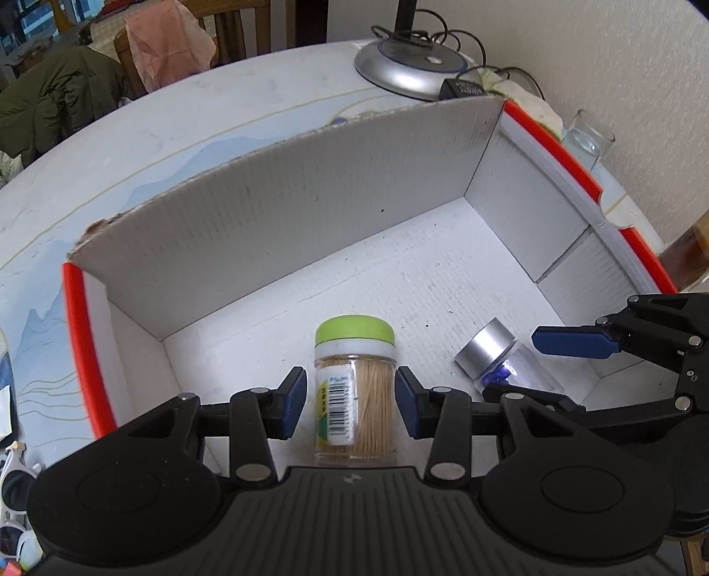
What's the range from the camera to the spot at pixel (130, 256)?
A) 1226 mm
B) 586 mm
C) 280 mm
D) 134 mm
D)

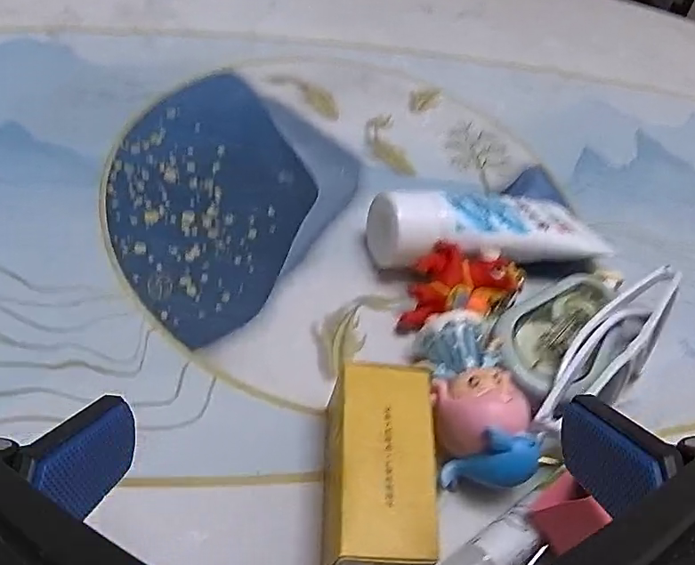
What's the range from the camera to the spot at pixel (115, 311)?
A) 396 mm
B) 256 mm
B)

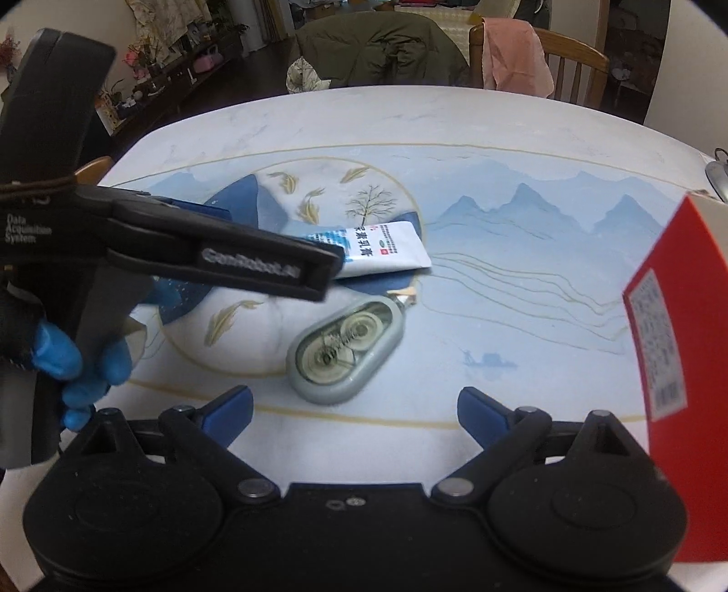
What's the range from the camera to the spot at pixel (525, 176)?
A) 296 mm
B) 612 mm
A)

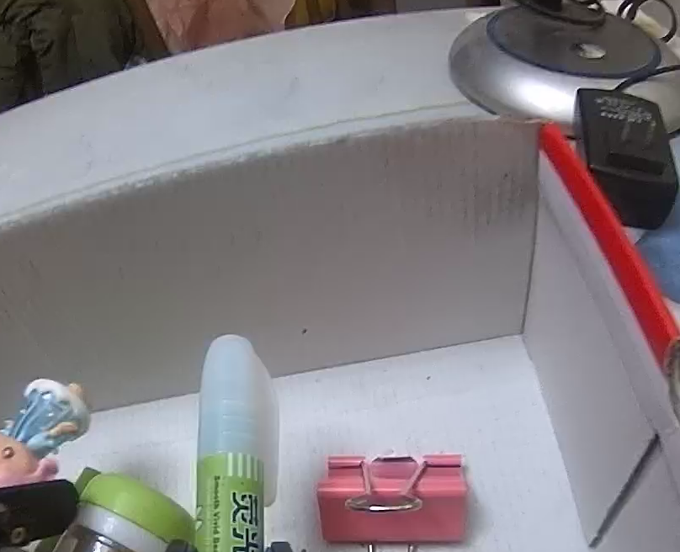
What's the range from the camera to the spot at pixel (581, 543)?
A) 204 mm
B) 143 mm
A)

